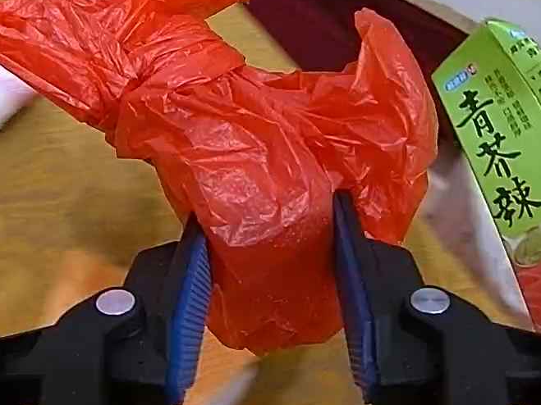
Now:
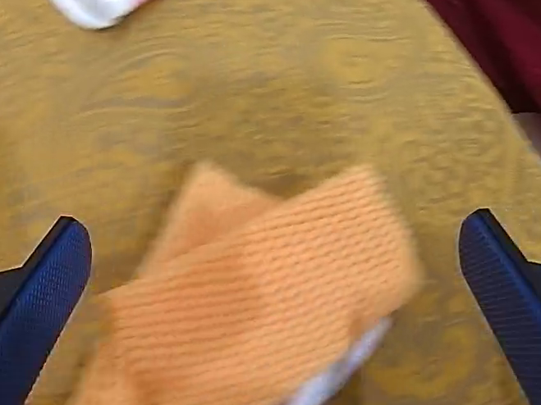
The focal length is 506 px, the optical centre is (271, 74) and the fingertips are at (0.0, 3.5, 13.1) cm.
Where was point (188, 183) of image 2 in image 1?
[66, 267]
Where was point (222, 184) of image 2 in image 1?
[96, 266]
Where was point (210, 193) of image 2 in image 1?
[86, 275]
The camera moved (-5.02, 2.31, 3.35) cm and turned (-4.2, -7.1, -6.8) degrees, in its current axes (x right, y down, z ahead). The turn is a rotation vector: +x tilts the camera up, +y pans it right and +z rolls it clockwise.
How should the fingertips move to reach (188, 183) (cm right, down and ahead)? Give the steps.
Match in image 1: (66, 267)
Lens distortion: too large to triangulate
Depth ≈ 23.0 cm
Right of the camera ≈ -3.9 cm
Down from the camera ≈ 5.1 cm
From the fingertips = (right, down, depth) - fingertips = (-3.9, 5.1, 23.0) - (0.0, 3.5, 13.1) = (-3.9, 1.6, 9.9) cm
If I closed now, would that point be between the fingertips? no
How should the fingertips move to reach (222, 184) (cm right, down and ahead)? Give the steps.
Match in image 1: (96, 266)
Lens distortion: too large to triangulate
Depth ≈ 23.5 cm
Right of the camera = (x - centre x) × depth / focal length = (222 - 271) × 23.5 / 506 = -2.3 cm
Down from the camera = (y - centre y) × depth / focal length = (184 - 74) × 23.5 / 506 = 5.1 cm
From the fingertips = (right, down, depth) - fingertips = (-2.3, 5.1, 23.5) - (0.0, 3.5, 13.1) = (-2.3, 1.6, 10.4) cm
If I closed now, would that point be between the fingertips? no
